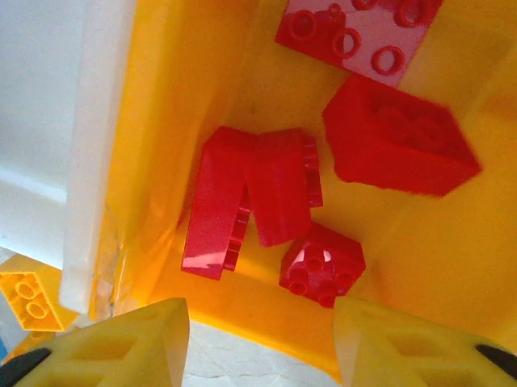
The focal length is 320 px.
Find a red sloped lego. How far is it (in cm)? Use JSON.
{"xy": [396, 140], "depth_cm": 10.2}
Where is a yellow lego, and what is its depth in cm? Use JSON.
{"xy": [29, 282], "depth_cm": 18.9}
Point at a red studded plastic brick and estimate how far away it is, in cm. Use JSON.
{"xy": [370, 38], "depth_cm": 10.8}
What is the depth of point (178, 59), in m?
0.08
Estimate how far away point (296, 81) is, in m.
0.13
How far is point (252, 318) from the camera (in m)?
0.15
